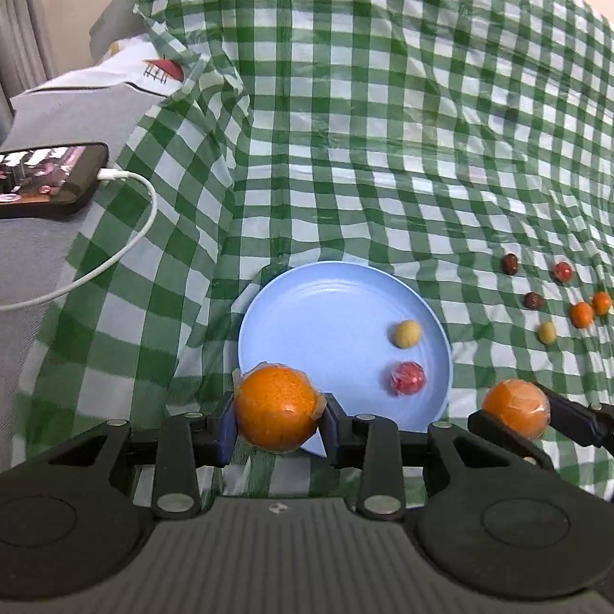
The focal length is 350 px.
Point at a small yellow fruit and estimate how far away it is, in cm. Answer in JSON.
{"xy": [406, 333], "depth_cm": 32.6}
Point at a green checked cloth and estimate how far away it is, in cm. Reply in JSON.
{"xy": [386, 165], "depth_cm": 50.4}
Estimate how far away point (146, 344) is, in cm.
23.2
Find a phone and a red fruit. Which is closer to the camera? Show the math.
Phone: pixel (22, 182), depth: about 19.7 cm
Red fruit: pixel (407, 378), depth: about 29.4 cm
Compare the depths: 19.7 < 29.4
Closer to the camera: phone
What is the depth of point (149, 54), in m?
0.342
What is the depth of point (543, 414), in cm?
13.4
